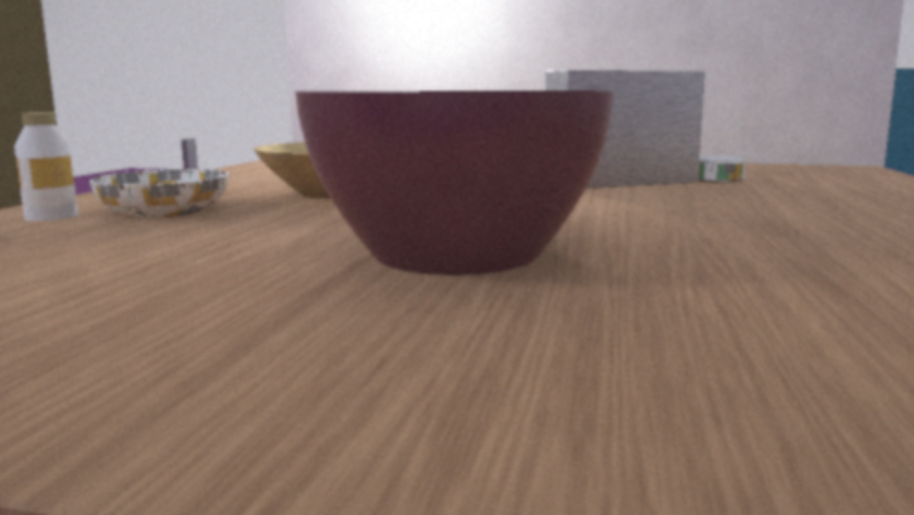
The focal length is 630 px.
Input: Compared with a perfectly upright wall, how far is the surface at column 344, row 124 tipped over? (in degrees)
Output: 9
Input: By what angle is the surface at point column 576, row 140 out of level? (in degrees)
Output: 78
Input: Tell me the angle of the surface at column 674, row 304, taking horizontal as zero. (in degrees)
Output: 0
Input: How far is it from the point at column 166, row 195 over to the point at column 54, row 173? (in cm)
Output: 13.3
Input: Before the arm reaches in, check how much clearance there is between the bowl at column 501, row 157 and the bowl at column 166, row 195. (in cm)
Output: 20.2
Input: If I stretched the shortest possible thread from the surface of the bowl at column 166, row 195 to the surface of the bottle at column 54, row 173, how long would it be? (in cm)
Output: 2.3
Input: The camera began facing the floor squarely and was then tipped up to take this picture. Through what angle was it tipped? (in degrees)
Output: 75
